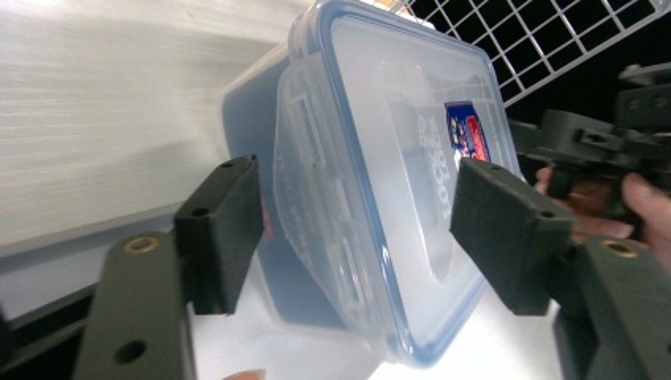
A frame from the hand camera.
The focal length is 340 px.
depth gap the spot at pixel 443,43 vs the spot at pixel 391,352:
6.6 centimetres
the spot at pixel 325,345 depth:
16.1 centimetres
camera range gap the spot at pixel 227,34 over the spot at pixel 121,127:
5.9 centimetres
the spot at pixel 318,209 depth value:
9.7 centimetres
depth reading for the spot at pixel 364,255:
9.1 centimetres
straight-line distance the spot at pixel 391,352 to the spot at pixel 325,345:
7.3 centimetres
